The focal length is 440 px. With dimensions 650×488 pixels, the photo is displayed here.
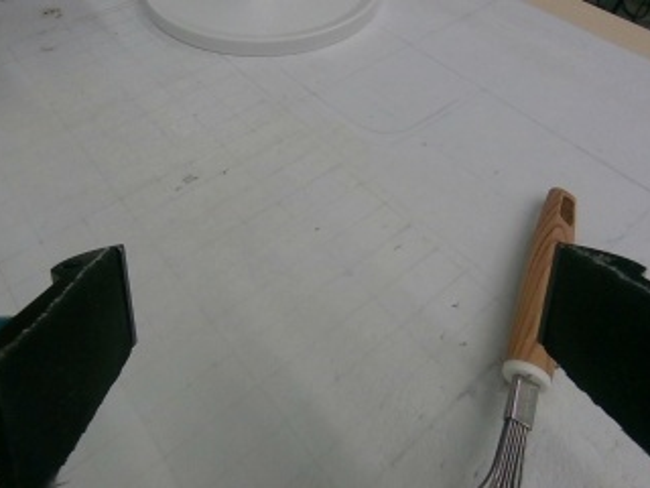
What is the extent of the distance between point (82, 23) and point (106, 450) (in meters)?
0.339

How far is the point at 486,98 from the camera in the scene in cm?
32.1

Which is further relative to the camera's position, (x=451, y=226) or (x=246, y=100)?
(x=246, y=100)

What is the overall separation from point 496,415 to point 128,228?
203 millimetres

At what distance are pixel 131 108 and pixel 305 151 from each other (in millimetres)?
126

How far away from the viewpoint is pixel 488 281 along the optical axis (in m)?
0.234

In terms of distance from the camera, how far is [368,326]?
0.704ft

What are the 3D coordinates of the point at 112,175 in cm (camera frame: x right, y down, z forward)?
(-12.8, -4.1, 25.7)

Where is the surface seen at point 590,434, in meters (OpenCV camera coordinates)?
(0.111, 0.080, 0.195)

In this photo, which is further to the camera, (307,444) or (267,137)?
(267,137)

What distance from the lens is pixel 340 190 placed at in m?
0.263

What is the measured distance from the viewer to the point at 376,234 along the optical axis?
0.806 ft

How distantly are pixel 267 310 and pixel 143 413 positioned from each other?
7.1 cm

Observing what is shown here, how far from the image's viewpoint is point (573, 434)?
7.64 inches

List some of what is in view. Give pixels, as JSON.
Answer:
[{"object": "whisk handle", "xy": [537, 291]}]

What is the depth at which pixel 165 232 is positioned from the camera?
0.775ft

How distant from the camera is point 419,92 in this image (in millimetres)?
320
